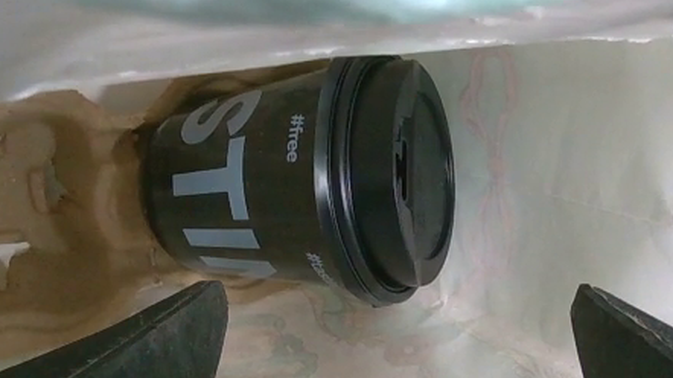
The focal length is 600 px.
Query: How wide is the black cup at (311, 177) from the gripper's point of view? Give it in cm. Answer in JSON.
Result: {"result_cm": 6.3}
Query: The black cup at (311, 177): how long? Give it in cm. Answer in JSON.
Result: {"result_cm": 11.4}
